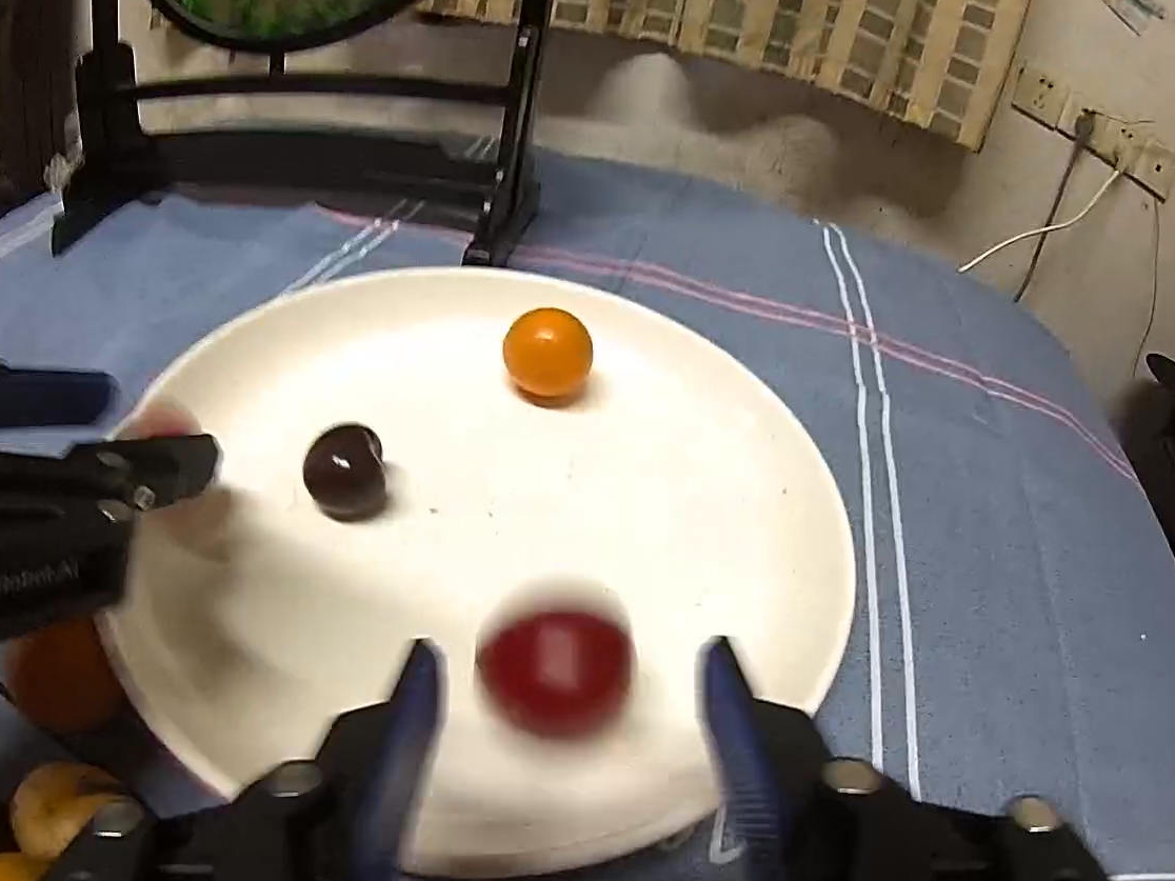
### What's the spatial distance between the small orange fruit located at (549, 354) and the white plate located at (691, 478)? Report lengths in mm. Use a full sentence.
A straight line from the small orange fruit located at (549, 354) to the white plate located at (691, 478) would be 75 mm long.

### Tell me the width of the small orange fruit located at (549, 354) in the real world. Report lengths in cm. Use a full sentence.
The width across the small orange fruit located at (549, 354) works out to 3.7 cm.

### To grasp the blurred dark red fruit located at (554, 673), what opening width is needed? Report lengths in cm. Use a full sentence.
Measured across, the blurred dark red fruit located at (554, 673) comes to 4.0 cm.

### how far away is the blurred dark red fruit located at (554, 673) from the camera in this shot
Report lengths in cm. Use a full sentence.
In camera coordinates, the blurred dark red fruit located at (554, 673) has a depth of 15.1 cm.

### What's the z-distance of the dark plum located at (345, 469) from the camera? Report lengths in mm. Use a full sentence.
The range from the camera to the dark plum located at (345, 469) is 202 mm.

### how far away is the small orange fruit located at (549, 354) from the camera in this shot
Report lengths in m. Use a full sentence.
From the lens, the small orange fruit located at (549, 354) is about 0.255 m away.

